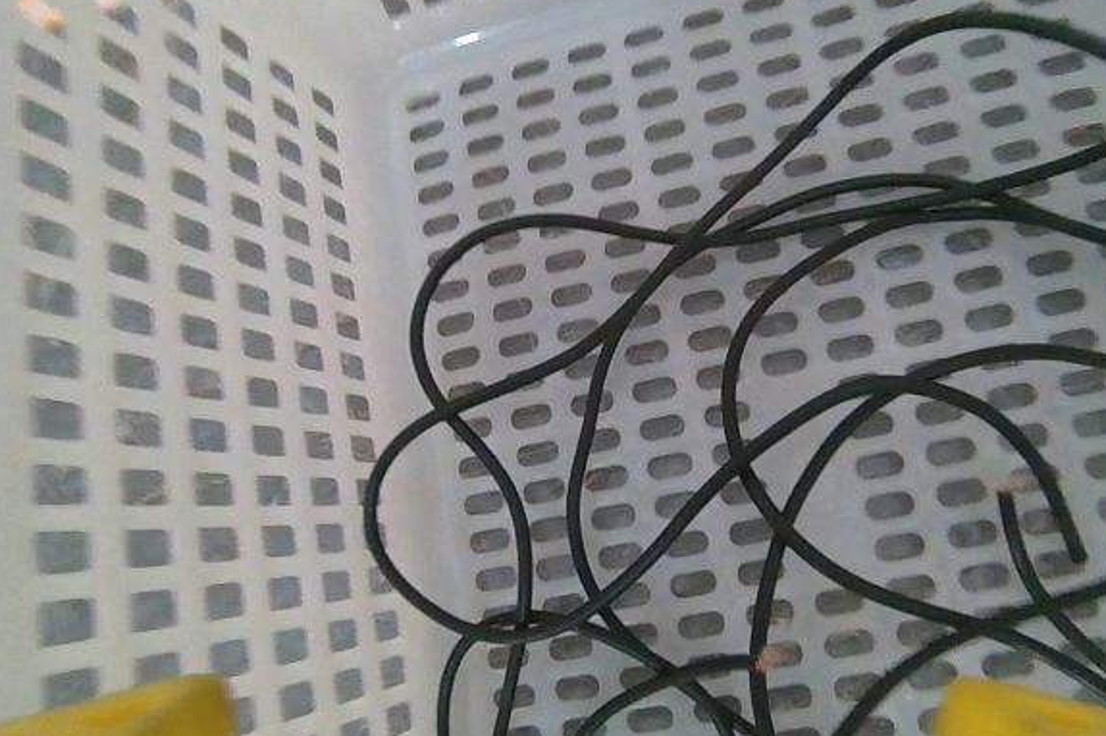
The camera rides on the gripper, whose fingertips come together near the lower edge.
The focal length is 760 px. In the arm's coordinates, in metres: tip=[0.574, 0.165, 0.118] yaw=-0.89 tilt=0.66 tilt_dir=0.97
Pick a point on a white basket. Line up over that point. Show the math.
White basket: at (216, 178)
Going straight down, the gripper lands at: (665, 646)
Gap right in the image ~ -0.083 m
Gap up in the image ~ 0.097 m
Image right, in the arm's axes = (cos(yaw), sin(yaw)) = (cos(-0.89), sin(-0.89)) = (0.629, -0.777)
Image up, in the arm's axes = (-sin(yaw), cos(yaw)) = (0.777, 0.629)
Move = gap right * image right + gap up * image up = -0.083 * (0.629, -0.777) + 0.097 * (0.777, 0.629) = (0.023, 0.126) m
Goal = tip + move = (0.574, 0.165) + (0.023, 0.126) = (0.597, 0.291) m
Length of the move = sqrt(0.023**2 + 0.126**2) = 0.128 m
Lined up already (within 0.02 m)? 0.128 >= 0.02, so no
